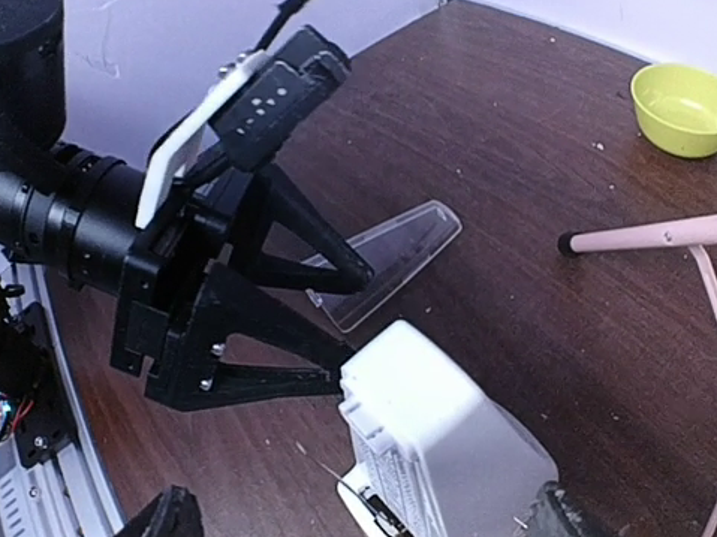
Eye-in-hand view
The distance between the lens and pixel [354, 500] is 0.25 meters.
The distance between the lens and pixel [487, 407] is 0.14 meters.
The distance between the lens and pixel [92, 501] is 0.35 meters.
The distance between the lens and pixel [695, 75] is 0.40 meters.
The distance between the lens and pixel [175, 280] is 0.18 meters.
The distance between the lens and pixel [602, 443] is 0.29 meters.
